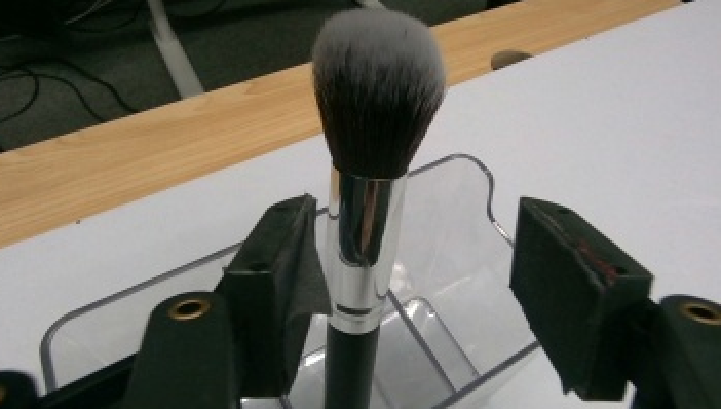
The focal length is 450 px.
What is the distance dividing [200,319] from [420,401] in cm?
15.6

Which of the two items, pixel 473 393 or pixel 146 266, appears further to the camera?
pixel 146 266

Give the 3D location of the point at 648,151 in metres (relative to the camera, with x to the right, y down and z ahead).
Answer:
(0.199, -0.037, 0.301)

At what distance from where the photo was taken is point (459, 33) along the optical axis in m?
0.418

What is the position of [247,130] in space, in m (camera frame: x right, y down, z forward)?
(-0.083, -0.054, 0.331)

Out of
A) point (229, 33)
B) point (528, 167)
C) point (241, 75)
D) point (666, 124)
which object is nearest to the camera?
point (528, 167)

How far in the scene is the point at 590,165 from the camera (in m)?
0.291

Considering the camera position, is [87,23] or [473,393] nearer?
[473,393]

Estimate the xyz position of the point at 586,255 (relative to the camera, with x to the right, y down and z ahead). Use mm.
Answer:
(38, 9, 74)

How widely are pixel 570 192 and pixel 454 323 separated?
0.122 meters

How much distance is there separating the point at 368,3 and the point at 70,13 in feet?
3.532

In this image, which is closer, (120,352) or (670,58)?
(120,352)

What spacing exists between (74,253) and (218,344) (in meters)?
0.219

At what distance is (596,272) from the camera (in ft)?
0.233

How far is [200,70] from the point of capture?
1.437m

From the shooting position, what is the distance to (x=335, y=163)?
9.6cm

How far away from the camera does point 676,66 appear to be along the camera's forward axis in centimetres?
36.1

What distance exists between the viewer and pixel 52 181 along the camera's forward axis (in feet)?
0.957

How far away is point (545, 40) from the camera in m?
0.416

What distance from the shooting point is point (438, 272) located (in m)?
0.192

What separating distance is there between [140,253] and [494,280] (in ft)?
0.603

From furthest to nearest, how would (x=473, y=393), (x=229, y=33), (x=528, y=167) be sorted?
(x=229, y=33) > (x=528, y=167) > (x=473, y=393)

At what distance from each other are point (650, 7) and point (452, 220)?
45.8 cm
